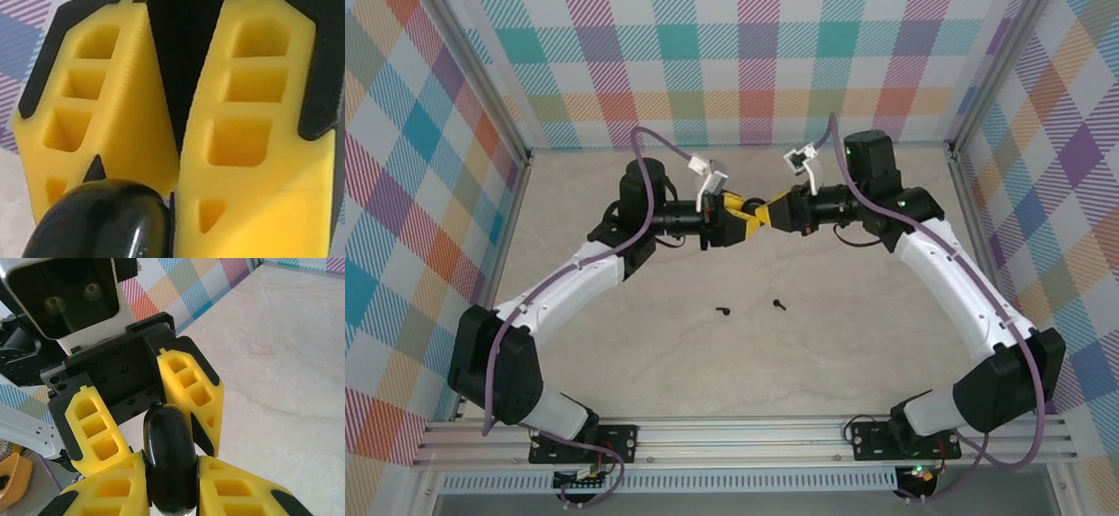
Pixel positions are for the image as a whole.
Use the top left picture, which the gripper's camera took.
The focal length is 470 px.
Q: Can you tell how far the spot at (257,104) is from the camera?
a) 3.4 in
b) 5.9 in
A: a
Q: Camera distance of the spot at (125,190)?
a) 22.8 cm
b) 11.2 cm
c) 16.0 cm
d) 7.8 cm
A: d
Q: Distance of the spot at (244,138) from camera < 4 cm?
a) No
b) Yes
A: a
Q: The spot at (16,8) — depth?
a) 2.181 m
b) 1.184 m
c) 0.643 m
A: c
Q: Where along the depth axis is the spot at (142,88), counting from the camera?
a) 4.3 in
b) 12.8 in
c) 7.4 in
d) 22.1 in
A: a
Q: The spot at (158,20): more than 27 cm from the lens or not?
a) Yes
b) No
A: b
